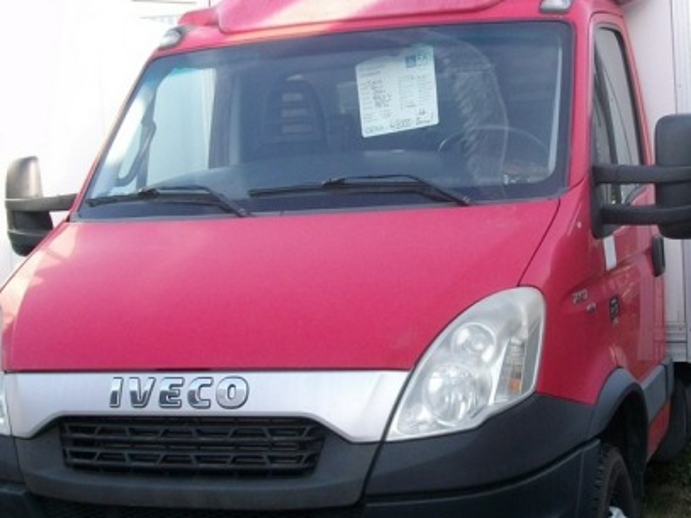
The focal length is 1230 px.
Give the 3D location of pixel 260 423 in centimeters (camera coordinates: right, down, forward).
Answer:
(-23, 45, 338)

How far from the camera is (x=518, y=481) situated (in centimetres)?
338

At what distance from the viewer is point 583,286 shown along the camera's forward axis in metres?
3.79

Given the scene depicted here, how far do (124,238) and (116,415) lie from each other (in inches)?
30.2

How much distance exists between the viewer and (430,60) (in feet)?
14.3

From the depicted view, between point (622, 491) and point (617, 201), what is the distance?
3.25ft

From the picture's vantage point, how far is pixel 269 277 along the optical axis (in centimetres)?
365

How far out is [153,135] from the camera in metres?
4.61

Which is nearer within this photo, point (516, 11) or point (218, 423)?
point (218, 423)

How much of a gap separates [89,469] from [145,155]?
4.49ft

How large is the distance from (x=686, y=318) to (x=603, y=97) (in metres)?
1.21

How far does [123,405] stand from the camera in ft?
11.5

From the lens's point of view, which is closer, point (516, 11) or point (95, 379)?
point (95, 379)

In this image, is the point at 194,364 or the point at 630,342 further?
the point at 630,342

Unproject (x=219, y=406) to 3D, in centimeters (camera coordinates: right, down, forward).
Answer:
(-34, 40, 339)

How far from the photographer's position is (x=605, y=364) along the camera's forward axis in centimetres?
394

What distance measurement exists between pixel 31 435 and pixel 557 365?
5.06 feet

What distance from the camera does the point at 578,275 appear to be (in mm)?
3736

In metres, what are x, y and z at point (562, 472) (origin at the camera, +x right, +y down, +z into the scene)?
(0.63, 0.62, 3.51)

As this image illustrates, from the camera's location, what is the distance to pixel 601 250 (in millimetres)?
3987

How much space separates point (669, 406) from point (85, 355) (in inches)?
103
